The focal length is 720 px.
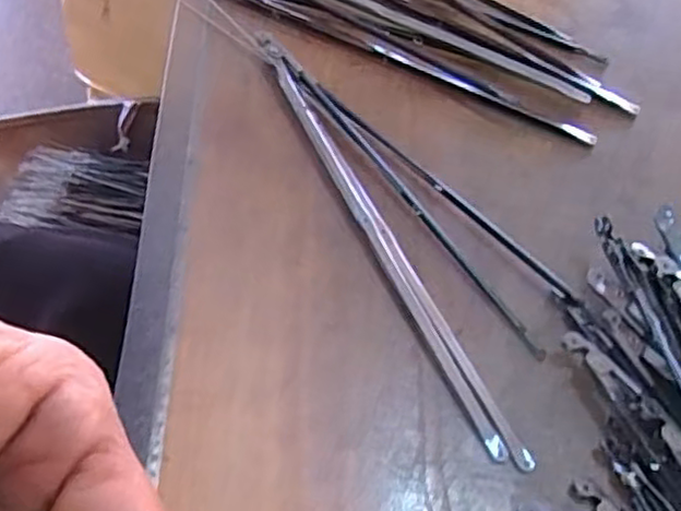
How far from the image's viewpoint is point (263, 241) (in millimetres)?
261

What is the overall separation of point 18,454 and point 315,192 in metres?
0.15

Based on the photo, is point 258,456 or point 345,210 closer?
point 258,456

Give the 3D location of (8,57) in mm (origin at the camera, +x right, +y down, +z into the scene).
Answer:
(-517, -308, 1126)

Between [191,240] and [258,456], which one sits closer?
[258,456]

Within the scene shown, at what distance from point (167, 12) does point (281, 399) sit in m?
0.79

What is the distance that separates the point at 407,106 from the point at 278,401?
135 millimetres

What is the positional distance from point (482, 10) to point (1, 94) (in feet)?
3.13

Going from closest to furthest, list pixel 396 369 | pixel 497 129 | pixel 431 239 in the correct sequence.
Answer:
pixel 396 369, pixel 431 239, pixel 497 129

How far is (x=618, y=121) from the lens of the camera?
0.972 feet

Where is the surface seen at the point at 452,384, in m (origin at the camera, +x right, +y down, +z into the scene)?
(0.036, 0.041, 0.232)

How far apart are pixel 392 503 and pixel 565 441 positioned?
58 millimetres

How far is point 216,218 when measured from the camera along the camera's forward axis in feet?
0.87

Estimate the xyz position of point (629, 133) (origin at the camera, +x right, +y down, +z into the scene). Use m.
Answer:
(0.117, -0.049, 0.294)

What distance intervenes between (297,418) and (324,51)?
0.530 ft

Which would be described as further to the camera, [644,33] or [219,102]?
[644,33]

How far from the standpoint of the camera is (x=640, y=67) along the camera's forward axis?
314 mm

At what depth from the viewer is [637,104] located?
0.30 m

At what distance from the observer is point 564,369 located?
23.9cm

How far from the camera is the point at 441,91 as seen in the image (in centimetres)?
30.0

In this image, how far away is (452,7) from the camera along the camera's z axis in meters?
0.32

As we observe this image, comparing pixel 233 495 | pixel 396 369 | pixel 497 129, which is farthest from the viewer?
pixel 497 129

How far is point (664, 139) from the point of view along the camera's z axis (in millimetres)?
292
